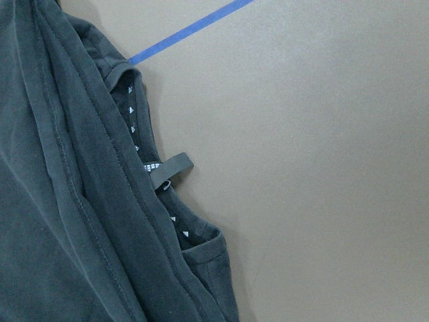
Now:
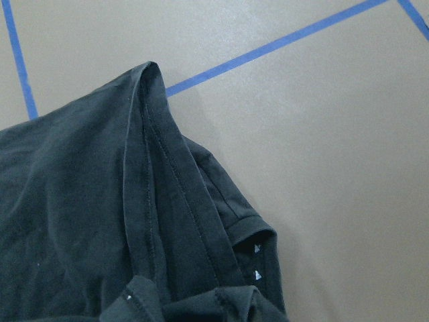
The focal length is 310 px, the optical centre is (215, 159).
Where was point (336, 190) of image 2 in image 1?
[317, 143]
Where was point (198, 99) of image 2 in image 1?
[184, 54]
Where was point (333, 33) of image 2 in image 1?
out of view
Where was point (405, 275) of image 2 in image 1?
[379, 225]
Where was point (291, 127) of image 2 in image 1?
[276, 79]
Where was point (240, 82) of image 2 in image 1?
[226, 34]
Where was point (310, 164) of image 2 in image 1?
[293, 117]
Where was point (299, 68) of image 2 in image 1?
[287, 14]
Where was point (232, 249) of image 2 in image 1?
moved
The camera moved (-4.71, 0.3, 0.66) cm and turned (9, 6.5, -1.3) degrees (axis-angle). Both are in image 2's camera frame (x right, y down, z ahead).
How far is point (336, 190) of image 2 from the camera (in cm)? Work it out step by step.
In image 1: (317, 143)
Lens distortion: small
Corrected for the turn = (317, 143) rotated by (-9, -6.5, 1.3) degrees = (279, 194)
Parallax in x = 279 − 336 = -57 px
Pixels from centre = 279 − 215 = 64 px
Depth = (focal length × move right − pixels from centre × move ahead) / parallax = (310 × (-4.71) − 64 × 0.66) / (-57) = (-1460.1 − 42.24) / (-57) = -1502.34 / (-57) = 26.4 cm
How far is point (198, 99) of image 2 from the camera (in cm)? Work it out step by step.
In image 1: (184, 54)
Lens distortion: small
Corrected for the turn = (184, 54) rotated by (-9, -6.5, 1.3) degrees = (152, 104)
Parallax in x = 152 − 198 = -46 px
Pixels from centre = 152 − 215 = -63 px
Depth = (focal length × move right − pixels from centre × move ahead) / parallax = (310 × (-4.71) − (-63) × 0.66) / (-46) = (-1460.1 − (-41.58)) / (-46) = -1418.52 / (-46) = 30.8 cm
